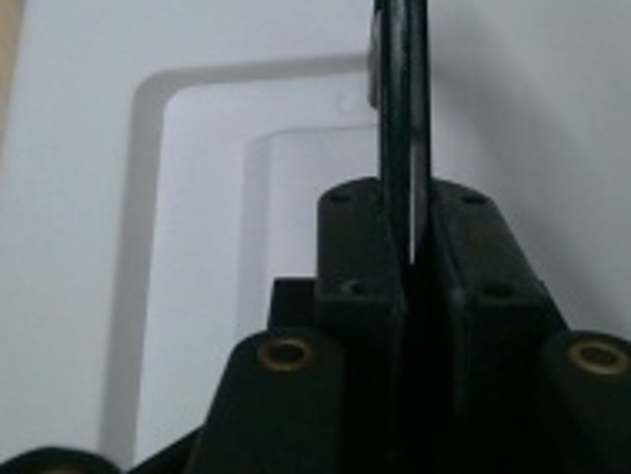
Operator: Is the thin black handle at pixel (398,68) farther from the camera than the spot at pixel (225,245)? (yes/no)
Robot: no
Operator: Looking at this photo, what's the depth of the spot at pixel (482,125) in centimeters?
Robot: 12.8 cm
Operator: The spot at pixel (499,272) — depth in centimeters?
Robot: 7.8 cm
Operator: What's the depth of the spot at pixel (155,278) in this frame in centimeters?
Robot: 14.4 cm
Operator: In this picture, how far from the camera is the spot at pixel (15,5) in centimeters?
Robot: 27.0 cm
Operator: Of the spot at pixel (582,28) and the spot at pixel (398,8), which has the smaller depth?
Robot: the spot at pixel (398,8)
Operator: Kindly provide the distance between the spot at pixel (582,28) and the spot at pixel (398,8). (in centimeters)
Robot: 5.2 cm
